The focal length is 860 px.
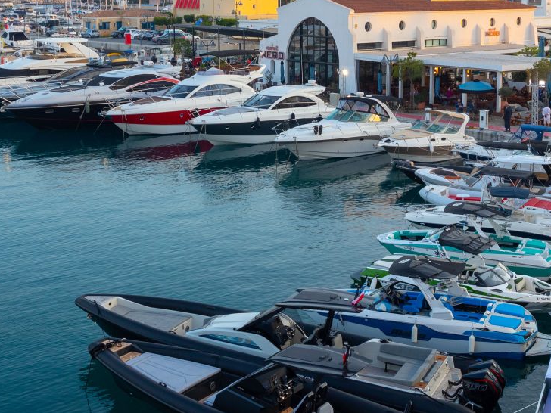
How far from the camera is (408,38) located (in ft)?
156

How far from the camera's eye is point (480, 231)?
2315 cm

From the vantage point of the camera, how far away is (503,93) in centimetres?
4325

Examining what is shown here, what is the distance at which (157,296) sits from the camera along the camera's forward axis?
69.5 feet

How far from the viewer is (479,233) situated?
74.4 ft

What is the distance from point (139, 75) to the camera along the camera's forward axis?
48506 mm

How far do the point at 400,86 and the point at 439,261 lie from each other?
26661mm

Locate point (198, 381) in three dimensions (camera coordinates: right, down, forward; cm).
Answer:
(-133, 301, 1503)

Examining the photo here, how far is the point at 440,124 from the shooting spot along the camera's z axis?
36.4 metres

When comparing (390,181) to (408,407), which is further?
(390,181)

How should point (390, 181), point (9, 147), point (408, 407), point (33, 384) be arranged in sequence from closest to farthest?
point (408, 407) < point (33, 384) < point (390, 181) < point (9, 147)

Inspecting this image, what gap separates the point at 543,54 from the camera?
45598 millimetres

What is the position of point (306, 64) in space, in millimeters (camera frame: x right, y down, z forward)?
(1771, -8199, 48937)

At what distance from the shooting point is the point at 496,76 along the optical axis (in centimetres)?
4394

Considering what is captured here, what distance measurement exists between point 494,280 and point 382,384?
5.94 m

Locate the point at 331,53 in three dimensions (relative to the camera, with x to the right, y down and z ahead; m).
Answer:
(3.16, -8.60, 47.50)

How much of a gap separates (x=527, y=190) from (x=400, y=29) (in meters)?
22.0

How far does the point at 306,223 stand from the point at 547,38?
32419mm

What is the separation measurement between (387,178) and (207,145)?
11.0 m

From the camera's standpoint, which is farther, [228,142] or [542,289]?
[228,142]

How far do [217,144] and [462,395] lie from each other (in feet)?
87.4

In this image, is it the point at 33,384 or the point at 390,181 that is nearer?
the point at 33,384

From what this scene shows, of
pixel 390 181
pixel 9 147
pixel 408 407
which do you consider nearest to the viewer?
pixel 408 407
